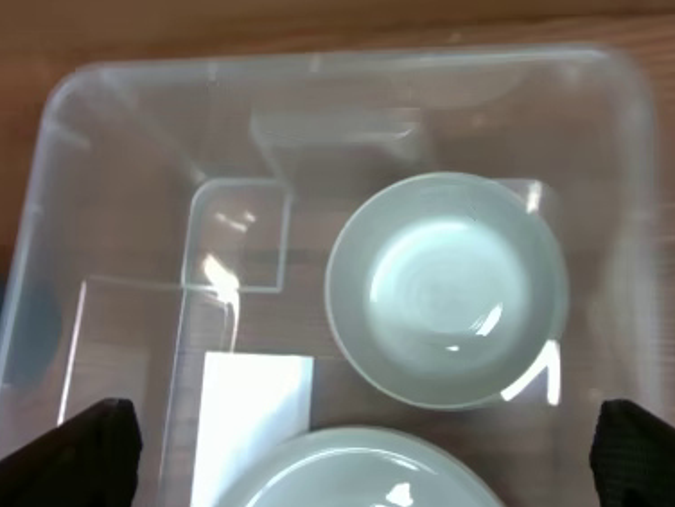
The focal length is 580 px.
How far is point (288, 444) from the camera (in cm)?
32.1
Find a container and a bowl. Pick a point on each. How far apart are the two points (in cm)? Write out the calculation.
Container: pixel (212, 160), depth ≈ 36.7 cm
Bowl: pixel (444, 284), depth ≈ 32.4 cm
Offset in the image plane ≈ 15.7 cm
Depth offset = 36.7 - 32.4 = 4.3 cm
Straight-line distance = √(offset in the image plane² + depth offset²) = √(15.7² + 4.3²) = 16.3 cm
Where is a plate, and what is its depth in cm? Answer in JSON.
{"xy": [356, 486], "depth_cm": 31.9}
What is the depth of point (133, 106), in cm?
29.7
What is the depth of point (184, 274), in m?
0.390
